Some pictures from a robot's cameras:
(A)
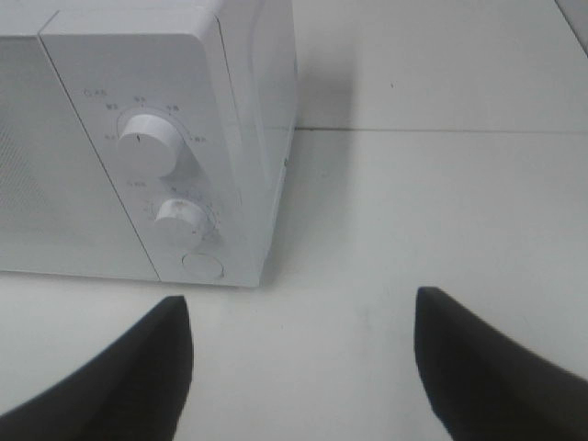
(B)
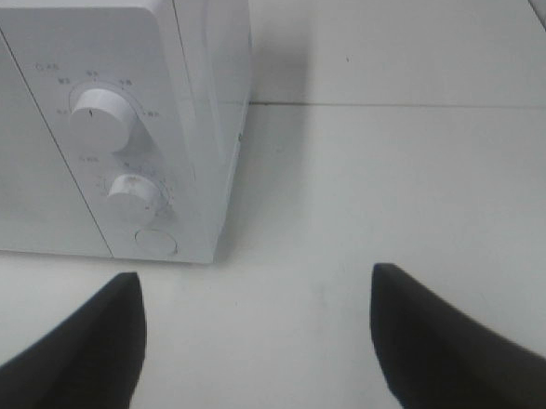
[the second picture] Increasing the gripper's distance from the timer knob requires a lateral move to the right.
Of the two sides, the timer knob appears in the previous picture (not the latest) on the left.
